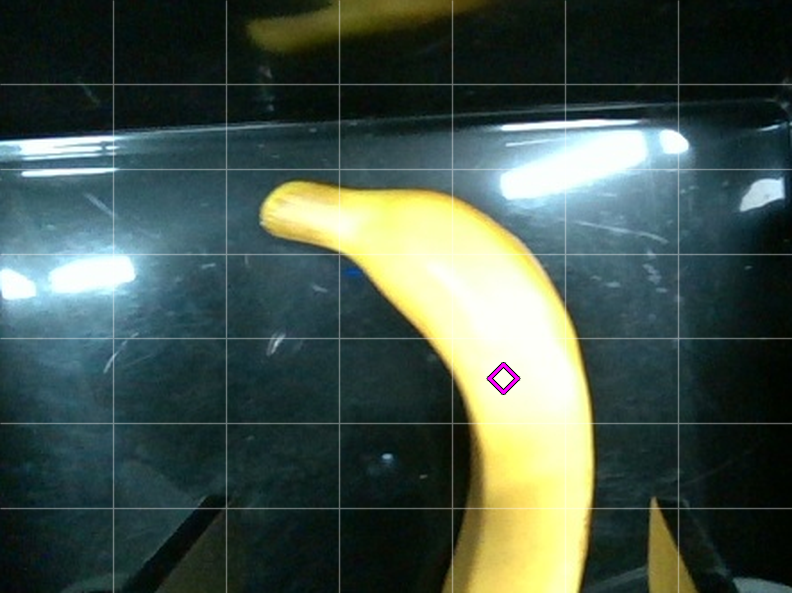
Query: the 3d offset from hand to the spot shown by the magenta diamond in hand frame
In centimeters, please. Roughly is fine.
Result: right by 1, up by 3, forward by 2
